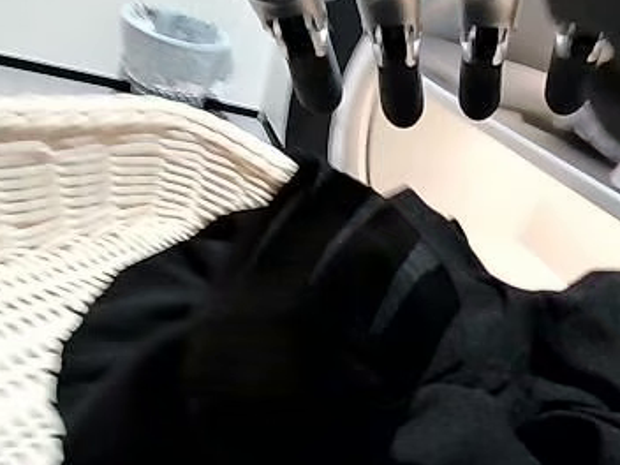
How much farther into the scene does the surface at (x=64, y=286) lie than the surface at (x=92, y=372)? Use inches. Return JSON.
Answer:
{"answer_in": 2.2}
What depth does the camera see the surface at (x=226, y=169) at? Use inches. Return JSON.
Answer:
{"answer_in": 12.3}
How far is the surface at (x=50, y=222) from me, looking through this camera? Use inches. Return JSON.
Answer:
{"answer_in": 11.3}
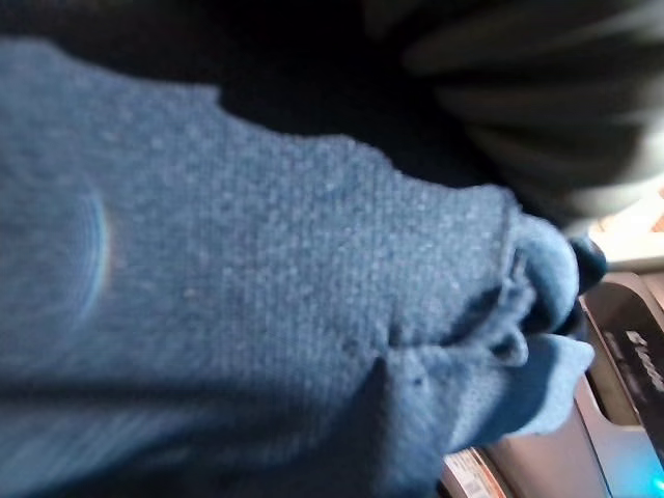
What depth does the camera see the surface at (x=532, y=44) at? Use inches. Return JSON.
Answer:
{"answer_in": 1.7}
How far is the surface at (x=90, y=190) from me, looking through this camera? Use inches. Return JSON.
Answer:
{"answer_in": 1.9}
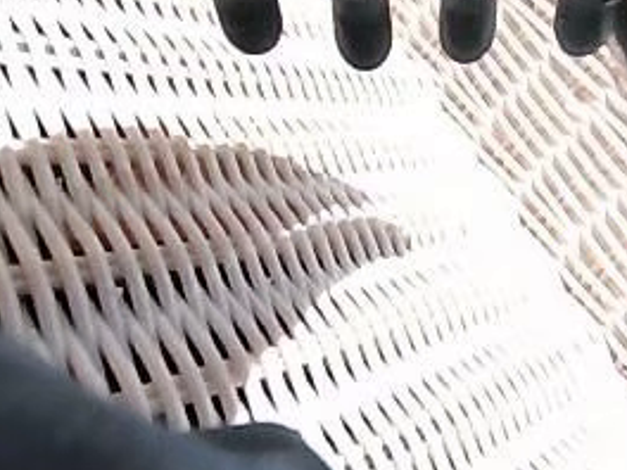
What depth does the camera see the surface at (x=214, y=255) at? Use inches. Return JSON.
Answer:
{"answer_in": 6.4}
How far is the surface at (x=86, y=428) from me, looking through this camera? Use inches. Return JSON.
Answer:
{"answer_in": 3.2}
